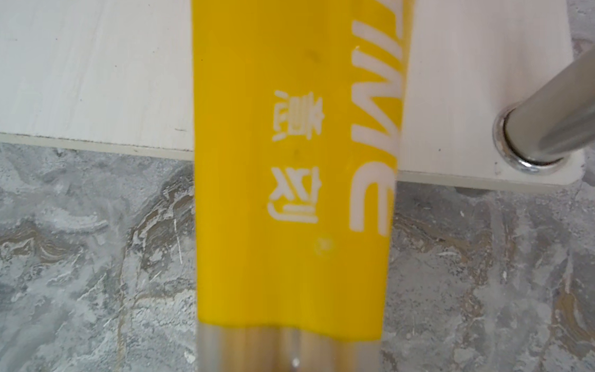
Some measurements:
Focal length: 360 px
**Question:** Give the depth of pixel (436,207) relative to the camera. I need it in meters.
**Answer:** 0.227

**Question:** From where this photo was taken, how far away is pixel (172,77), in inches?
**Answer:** 7.1

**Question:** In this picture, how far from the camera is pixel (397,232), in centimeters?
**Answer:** 22.5

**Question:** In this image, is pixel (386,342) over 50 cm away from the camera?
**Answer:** no

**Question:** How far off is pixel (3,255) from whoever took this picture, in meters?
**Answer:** 0.233

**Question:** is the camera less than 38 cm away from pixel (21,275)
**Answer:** yes

